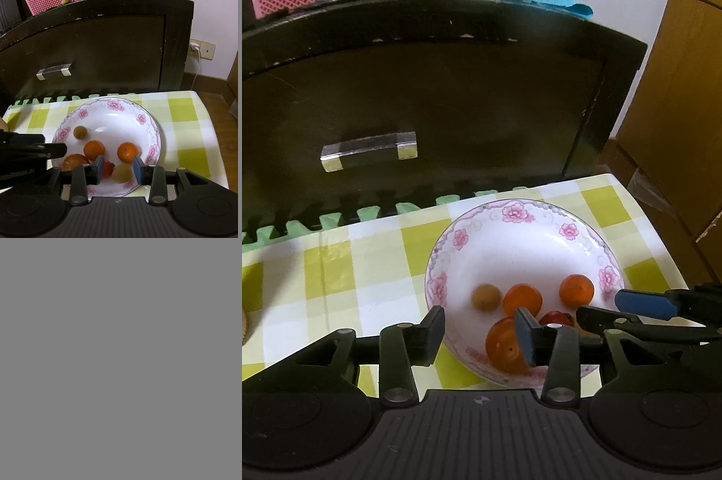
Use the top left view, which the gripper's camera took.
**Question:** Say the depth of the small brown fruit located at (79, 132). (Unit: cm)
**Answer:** Somewhere near 24.3 cm.

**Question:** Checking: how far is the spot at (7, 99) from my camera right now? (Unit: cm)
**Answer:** 35.9 cm, roughly.

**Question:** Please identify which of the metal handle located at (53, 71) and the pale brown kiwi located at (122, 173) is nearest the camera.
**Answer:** I'd say the pale brown kiwi.

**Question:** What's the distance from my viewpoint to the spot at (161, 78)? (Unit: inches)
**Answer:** Maybe 10.4 in.

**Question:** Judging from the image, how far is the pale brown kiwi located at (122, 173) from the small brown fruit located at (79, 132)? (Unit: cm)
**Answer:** Around 11.3 cm, point to point.

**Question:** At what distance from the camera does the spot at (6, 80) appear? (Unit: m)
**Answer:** Somewhere near 0.291 m.

